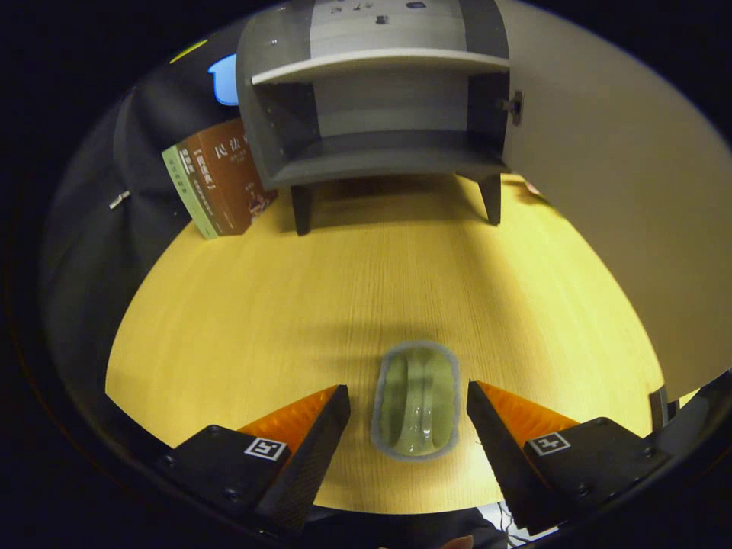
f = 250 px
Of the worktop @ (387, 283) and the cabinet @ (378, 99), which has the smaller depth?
The closer one is the worktop.
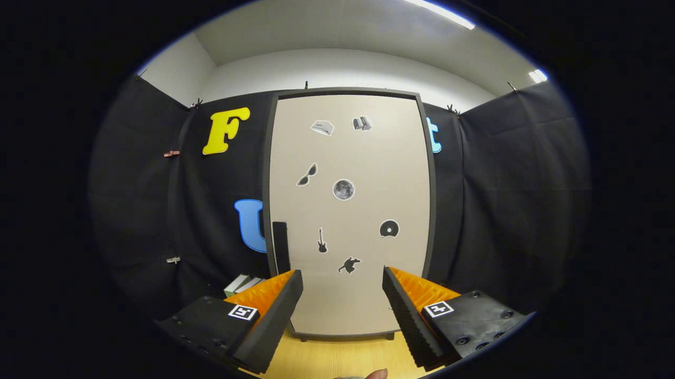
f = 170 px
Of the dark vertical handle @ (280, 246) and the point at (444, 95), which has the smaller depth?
The closer one is the dark vertical handle @ (280, 246).
